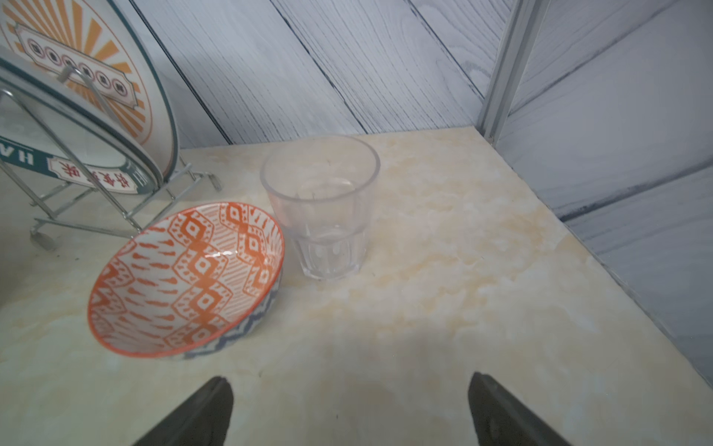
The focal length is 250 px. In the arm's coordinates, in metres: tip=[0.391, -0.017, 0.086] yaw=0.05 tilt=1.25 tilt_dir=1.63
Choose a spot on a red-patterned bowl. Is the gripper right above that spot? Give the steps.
Red-patterned bowl: pixel (185, 281)
Spot straight below the gripper: (357, 421)
Error right in the picture ~ -0.135 m
Error up in the picture ~ 0.082 m
Picture right, in the arm's axes = (cos(yaw), sin(yaw)) = (cos(0.05), sin(0.05)) = (0.999, 0.050)
Picture up, in the arm's axes = (-sin(yaw), cos(yaw)) = (-0.050, 0.999)
Move = error right * picture right + error up * picture up = -0.135 * (0.999, 0.050) + 0.082 * (-0.050, 0.999) = (-0.139, 0.075) m
Goal = tip + move = (0.391, -0.017) + (-0.139, 0.075) = (0.252, 0.058) m
Length of the move = sqrt((-0.139)**2 + 0.075**2) = 0.158 m
Lined up (within 0.02 m)? 0.158 >= 0.02, so no
